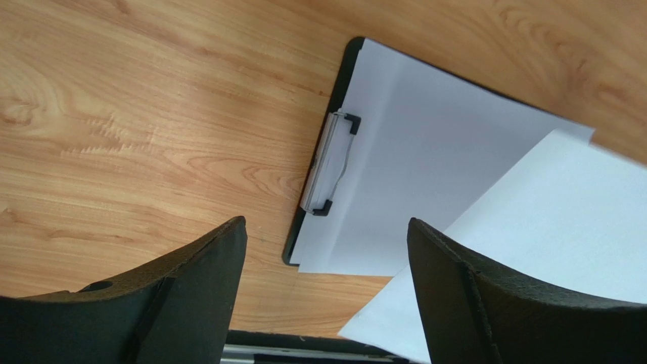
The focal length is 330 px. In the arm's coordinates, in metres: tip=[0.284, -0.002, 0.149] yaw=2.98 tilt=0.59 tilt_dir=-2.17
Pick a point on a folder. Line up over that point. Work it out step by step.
Folder: at (425, 135)
Going straight down, the gripper lands at: (282, 151)
Gap right in the picture ≈ 0.136 m
Gap up in the picture ≈ 0.007 m
Picture right, in the arm's axes = (cos(yaw), sin(yaw)) = (cos(2.98), sin(2.98)) = (-0.987, 0.161)
Picture up, in the arm's axes = (-sin(yaw), cos(yaw)) = (-0.161, -0.987)
Move = gap right × picture right + gap up × picture up = 0.136 × (-0.987, 0.161) + 0.007 × (-0.161, -0.987) = (-0.135, 0.015) m
Goal = tip + move = (0.284, -0.002) + (-0.135, 0.015) = (0.149, 0.013) m
Distance to move = √((-0.135)² + 0.015²) = 0.136 m
Already lined up (within 0.02 m)? 0.136 ≥ 0.02, so no
